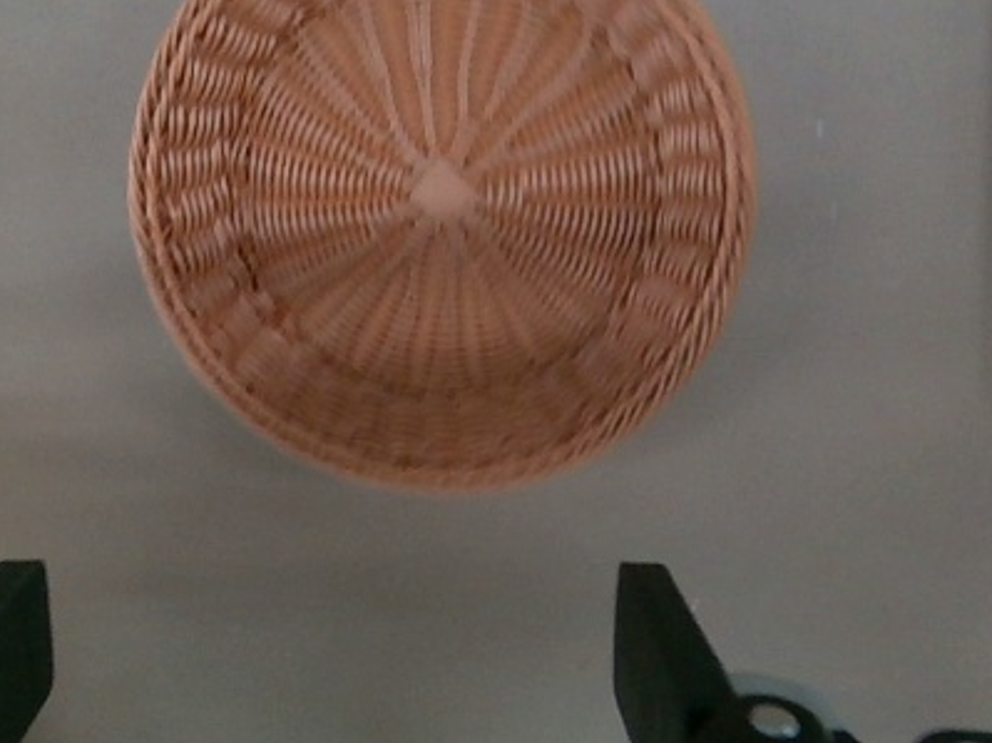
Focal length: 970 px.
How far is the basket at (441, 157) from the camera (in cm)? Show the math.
True size: about 29.1 cm
Edges: (130, 180), (752, 180)
Size in the image = 752 - 130 = 622 px
Distance from the camera = focal length * true size / size in the image = 970 * 29.1 / 622 = 45.4 cm
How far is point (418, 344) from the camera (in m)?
0.513
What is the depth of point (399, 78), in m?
0.486
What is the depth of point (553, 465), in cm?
47.0
